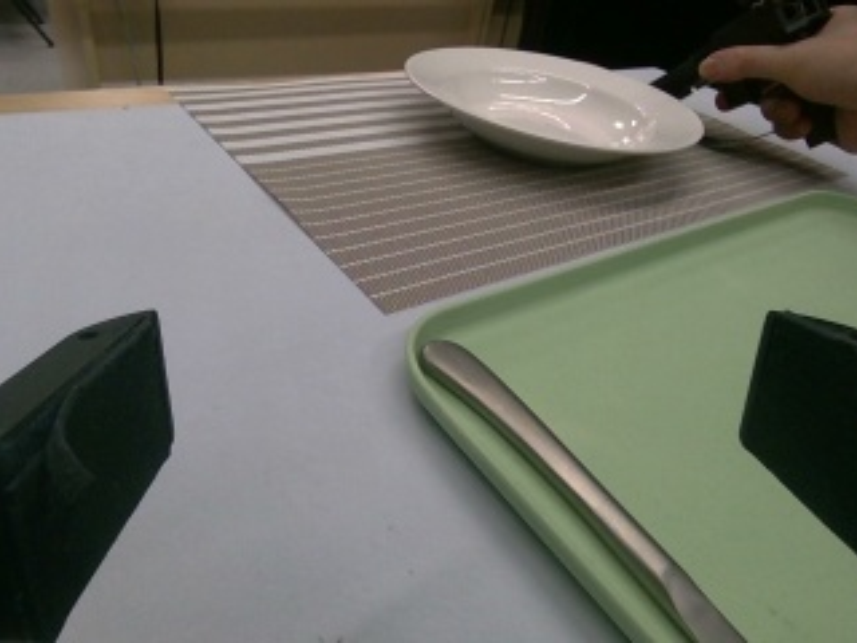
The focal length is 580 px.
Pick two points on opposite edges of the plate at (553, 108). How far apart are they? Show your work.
Real span ≈ 19.3 cm
Edges: (413, 81), (699, 138)
Apparent span = √((699 − 413)² + (138 − 81)²) = 292 px
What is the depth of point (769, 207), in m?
0.359
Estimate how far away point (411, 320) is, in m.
0.243
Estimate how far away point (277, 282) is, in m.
0.253
